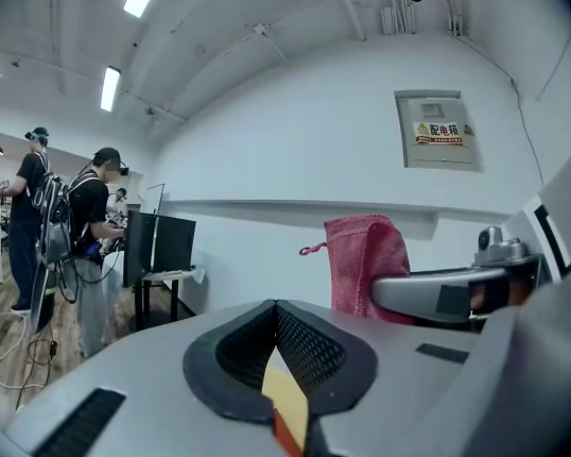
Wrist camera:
> Using depth, how far is the cloth at (363, 261) from point (254, 208)? Answer in cm. Round it. Answer in JSON.
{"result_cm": 137}
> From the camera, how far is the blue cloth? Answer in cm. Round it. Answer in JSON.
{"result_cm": null}
